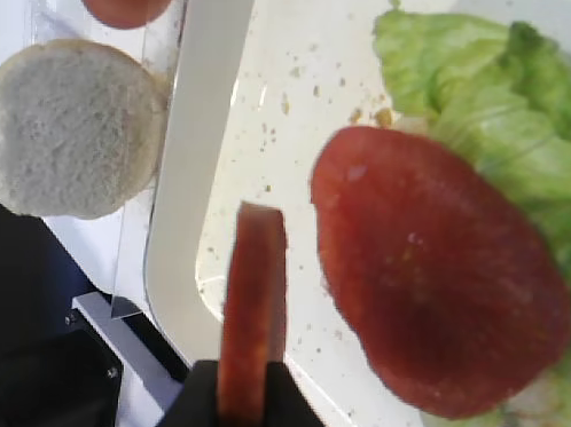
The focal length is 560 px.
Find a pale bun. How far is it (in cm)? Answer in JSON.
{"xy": [70, 127], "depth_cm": 24.3}
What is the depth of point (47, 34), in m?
0.357
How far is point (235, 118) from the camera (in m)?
0.233
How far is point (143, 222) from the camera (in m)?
0.315
